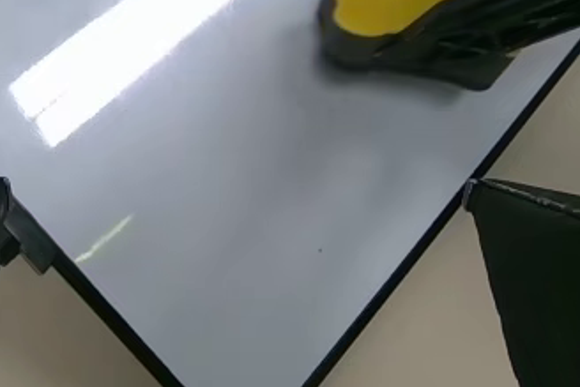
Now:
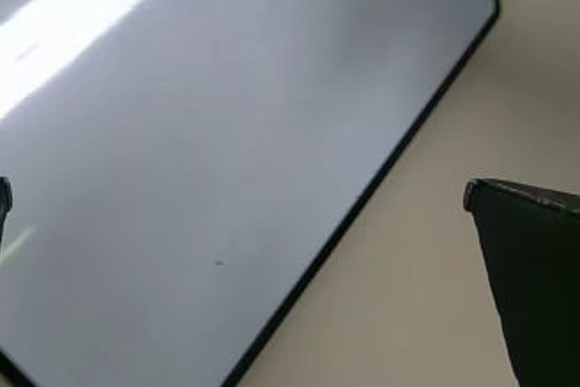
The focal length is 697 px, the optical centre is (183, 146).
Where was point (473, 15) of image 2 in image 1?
hidden
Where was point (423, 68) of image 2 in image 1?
[525, 69]
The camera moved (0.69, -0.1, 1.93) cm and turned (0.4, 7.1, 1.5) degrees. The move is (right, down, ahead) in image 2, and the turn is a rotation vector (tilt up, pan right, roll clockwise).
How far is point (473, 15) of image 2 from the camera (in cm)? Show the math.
In image 1: hidden, so can't triangulate
Depth by eye ~ 32.5 cm
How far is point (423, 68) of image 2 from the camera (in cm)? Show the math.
In image 1: (525, 69)
Lens distortion: small
With the camera's turn undone = (525, 69) rotated by (-0.4, -7.1, -1.5) degrees = (421, 70)
Parallax in x = 421 - 423 = -2 px, too small to triangulate
Depth by eye ~ 30.1 cm
